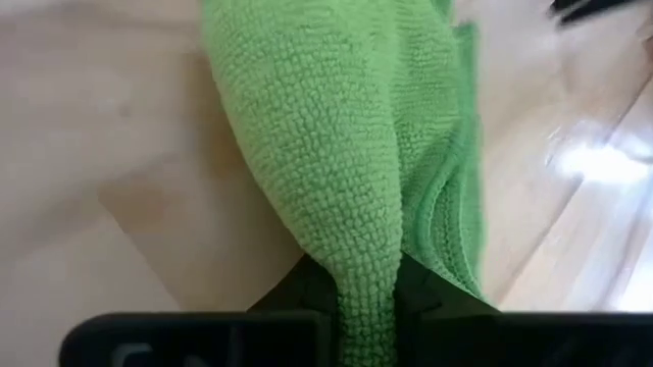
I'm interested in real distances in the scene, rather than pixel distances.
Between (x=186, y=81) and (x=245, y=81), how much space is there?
0.066 feet

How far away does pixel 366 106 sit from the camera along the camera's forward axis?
100 millimetres

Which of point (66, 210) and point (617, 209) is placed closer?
point (66, 210)

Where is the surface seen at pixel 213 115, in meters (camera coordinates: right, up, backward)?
(-0.035, 0.022, -0.103)

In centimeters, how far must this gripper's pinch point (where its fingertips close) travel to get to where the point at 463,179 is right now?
7.2

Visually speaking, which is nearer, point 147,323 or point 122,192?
point 147,323

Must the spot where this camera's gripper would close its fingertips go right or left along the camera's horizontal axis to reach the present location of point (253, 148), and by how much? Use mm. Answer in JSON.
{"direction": "left", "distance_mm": 31}

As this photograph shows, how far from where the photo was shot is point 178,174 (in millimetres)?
97

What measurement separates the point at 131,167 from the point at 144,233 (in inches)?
0.74

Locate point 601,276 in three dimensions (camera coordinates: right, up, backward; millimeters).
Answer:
(185, -61, -219)

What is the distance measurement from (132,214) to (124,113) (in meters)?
0.028

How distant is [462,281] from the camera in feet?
0.465

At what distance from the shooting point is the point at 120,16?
9.3 cm

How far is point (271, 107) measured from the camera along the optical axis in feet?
0.308

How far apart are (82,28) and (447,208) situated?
14.0 centimetres

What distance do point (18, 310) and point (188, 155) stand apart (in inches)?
2.13

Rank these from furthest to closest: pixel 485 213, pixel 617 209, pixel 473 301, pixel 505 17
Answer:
pixel 617 209 > pixel 505 17 > pixel 485 213 > pixel 473 301

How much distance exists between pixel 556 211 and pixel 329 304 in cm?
19.4

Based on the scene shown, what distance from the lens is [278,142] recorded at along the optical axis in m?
0.093

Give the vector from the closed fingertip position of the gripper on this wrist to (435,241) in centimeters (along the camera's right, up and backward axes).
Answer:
(3.5, -0.4, -2.6)

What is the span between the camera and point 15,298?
78 mm

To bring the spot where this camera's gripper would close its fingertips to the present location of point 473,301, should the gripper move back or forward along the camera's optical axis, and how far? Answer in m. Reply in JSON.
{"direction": "back", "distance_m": 0.046}

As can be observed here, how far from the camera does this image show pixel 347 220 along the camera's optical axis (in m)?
0.091

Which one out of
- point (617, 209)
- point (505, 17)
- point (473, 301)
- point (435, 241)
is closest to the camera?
point (473, 301)

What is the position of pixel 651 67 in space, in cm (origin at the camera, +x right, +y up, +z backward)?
(29.7, 10.8, -29.9)

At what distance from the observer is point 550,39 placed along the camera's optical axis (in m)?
0.214

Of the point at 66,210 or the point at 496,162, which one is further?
the point at 496,162
